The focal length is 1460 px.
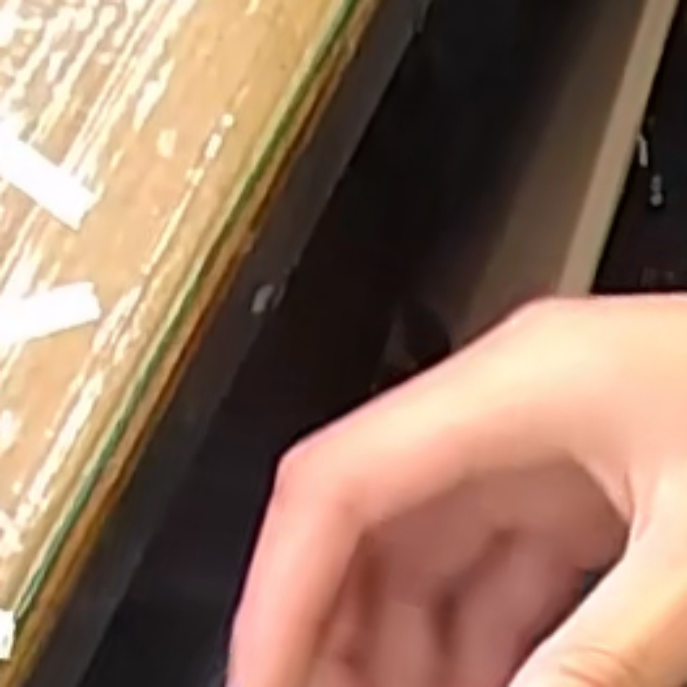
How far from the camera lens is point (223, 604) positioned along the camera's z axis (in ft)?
1.46

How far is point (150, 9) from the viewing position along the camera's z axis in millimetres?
238

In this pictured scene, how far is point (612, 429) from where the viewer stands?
0.21 meters

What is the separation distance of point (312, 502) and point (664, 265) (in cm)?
62.5

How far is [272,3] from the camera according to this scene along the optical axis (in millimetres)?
238

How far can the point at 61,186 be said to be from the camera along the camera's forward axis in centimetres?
22.5

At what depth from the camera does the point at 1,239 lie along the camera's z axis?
221 mm

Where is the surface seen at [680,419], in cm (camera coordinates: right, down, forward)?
(4.9, 1.1, 21.2)

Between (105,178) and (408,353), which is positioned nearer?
(105,178)

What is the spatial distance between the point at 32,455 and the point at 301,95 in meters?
0.07

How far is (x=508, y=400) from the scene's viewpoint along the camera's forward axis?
8.43 inches

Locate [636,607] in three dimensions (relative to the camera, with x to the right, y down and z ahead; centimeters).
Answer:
(4.1, 3.7, 20.6)

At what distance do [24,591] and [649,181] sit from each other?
661 millimetres

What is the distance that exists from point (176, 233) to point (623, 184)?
2.043 ft

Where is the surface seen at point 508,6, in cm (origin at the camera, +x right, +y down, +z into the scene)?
(8.3, -17.0, 74.7)

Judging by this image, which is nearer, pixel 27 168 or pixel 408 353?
pixel 27 168

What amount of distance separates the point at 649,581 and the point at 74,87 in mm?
116

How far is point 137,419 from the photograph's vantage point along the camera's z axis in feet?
0.71

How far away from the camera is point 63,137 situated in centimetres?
22.8

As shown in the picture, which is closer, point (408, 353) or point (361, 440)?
point (361, 440)
